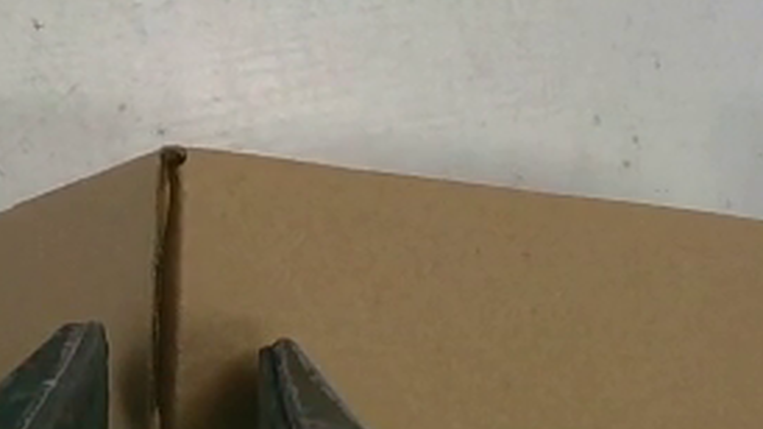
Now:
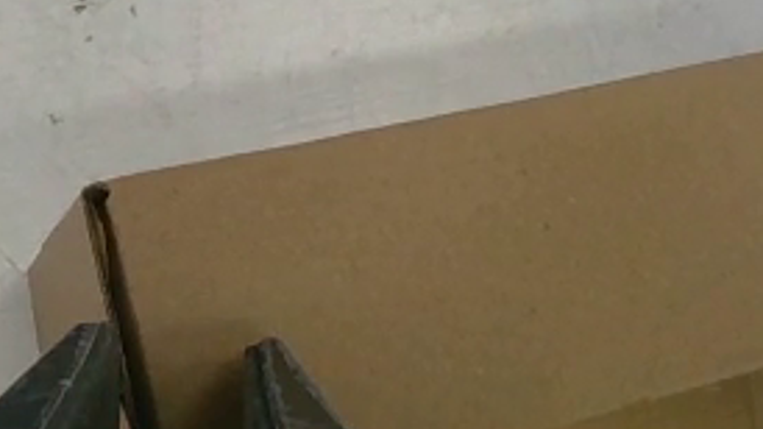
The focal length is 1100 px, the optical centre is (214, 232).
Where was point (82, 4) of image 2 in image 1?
out of view
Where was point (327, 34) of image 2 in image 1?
out of view
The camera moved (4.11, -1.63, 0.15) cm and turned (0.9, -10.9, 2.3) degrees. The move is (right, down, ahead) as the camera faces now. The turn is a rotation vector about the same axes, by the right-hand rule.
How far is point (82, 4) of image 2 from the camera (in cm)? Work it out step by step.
Match in image 1: out of view, so can't triangulate
Depth by eye ≈ 25.1 cm
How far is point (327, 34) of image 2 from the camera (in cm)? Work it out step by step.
Match in image 1: out of view, so can't triangulate
Depth by eye ≈ 27.1 cm
